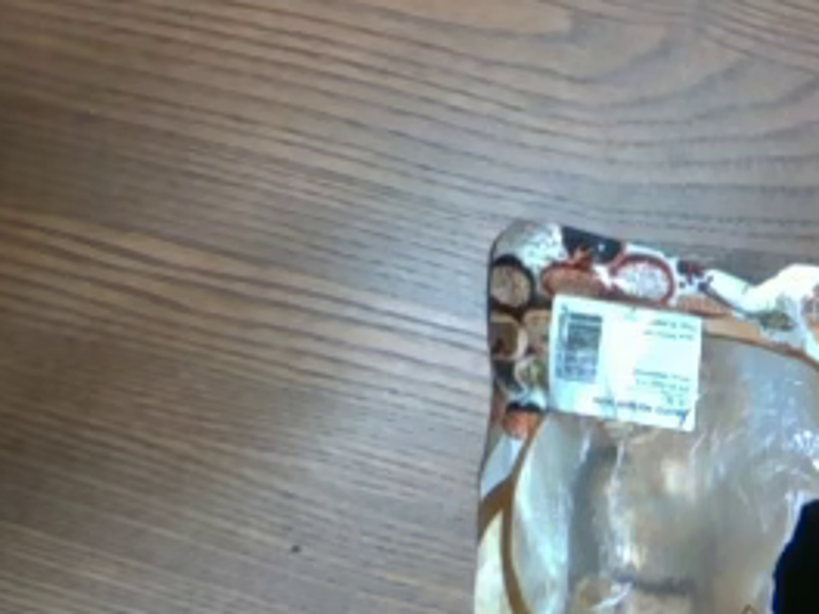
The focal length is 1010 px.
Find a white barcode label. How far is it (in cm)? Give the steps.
Location: (622, 345)
Opposite edges: (549, 352), (697, 373)
Size in pixels = √((697 - 549)² + (373 - 352)²) = 149 px
Actual size ≈ 4.8 cm
Distance = focal length · actual size / size in pixels = 1010 · 4.8 / 149 = 32.5 cm
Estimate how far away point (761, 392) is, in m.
0.324
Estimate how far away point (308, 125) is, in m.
0.378
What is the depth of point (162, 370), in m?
0.370
